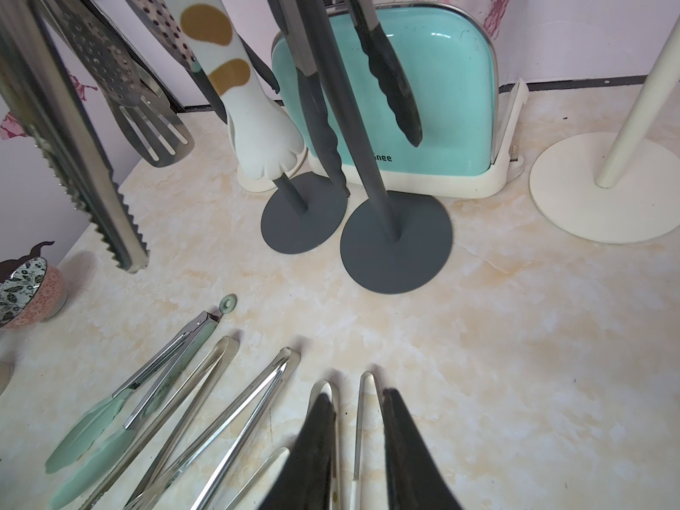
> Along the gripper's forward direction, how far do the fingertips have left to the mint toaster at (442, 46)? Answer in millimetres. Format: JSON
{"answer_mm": 203}
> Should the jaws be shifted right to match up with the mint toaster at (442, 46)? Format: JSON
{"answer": true}
